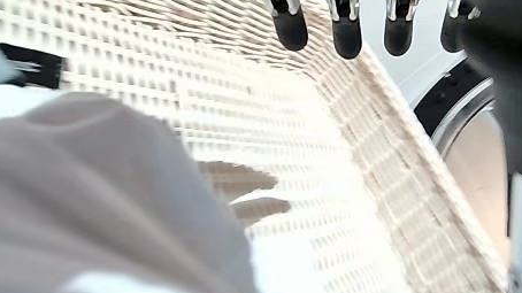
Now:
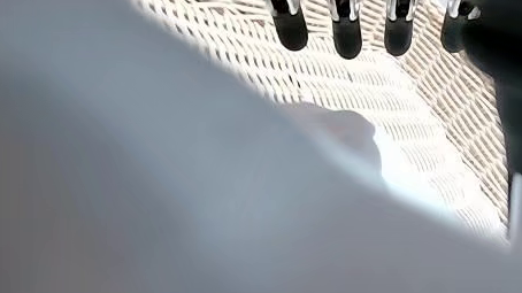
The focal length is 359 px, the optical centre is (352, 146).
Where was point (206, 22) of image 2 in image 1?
[82, 16]
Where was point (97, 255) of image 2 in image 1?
out of view
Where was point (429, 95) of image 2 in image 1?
[338, 120]
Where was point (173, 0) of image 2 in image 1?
out of view
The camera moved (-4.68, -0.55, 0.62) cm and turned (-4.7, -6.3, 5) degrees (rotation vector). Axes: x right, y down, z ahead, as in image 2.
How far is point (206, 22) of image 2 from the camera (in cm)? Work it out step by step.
In image 1: (82, 16)
Lens distortion: small
With the camera's turn undone = (82, 16) rotated by (4.7, 6.3, -5) degrees = (122, 14)
Parallax in x = 122 - 206 = -84 px
Pixels from centre = 122 - 352 = -230 px
Depth = (focal length · move right - pixels from centre · move ahead) / parallax = (359 · (-4.68) - (-230) · 0.62) / (-84) = (-1680.12 - (-142.6)) / (-84) = -1537.52 / (-84) = 18.3 cm
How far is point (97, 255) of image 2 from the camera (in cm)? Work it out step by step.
In image 1: out of view, so can't triangulate
Estimated depth ≈ 10.2 cm
